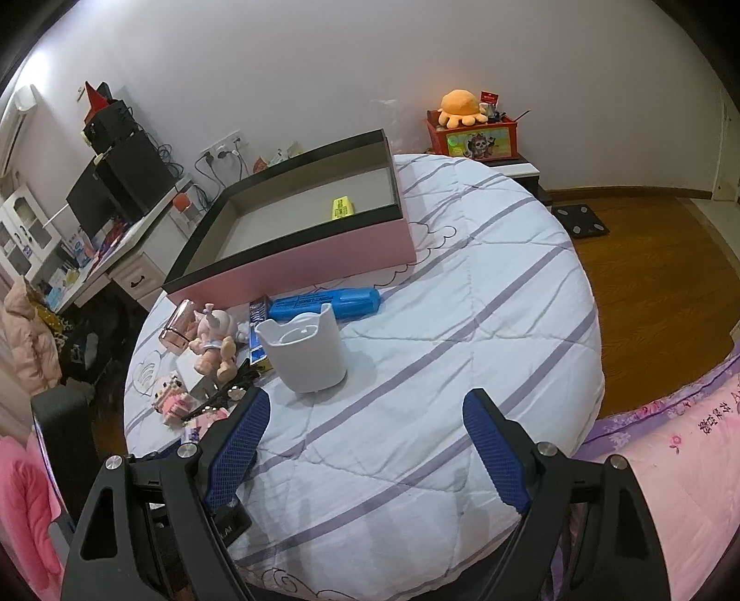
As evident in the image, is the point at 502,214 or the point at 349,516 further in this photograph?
the point at 502,214

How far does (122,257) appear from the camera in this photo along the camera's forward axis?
84.1cm

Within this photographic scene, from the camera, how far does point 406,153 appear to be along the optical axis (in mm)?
1072

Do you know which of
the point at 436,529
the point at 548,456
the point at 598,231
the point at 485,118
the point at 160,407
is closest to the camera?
the point at 548,456

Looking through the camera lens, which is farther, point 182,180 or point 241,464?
point 182,180

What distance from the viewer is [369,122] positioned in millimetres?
1048

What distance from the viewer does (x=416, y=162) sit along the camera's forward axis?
38.0 centimetres

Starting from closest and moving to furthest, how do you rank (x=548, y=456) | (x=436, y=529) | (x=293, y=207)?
(x=548, y=456)
(x=436, y=529)
(x=293, y=207)

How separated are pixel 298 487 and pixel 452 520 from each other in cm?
9.8

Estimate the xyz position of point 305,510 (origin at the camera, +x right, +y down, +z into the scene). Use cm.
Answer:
(-4.0, 13.0, 13.9)

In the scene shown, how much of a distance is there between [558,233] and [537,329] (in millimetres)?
119

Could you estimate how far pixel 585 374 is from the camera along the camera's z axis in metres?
0.146

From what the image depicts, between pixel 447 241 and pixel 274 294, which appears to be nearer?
pixel 447 241

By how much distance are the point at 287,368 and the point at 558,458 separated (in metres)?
0.162

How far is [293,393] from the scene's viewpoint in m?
0.202

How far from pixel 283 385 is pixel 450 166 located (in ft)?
1.098

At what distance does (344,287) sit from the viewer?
259 millimetres

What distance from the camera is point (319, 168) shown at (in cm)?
40.8

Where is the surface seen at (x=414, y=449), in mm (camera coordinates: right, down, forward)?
(27, 87, 150)

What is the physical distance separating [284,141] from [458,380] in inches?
50.18

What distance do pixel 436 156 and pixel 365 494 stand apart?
41.9 cm

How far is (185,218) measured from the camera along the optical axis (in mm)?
1031

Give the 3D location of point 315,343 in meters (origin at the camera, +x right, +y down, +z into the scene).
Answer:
(-0.034, 0.026, 0.174)
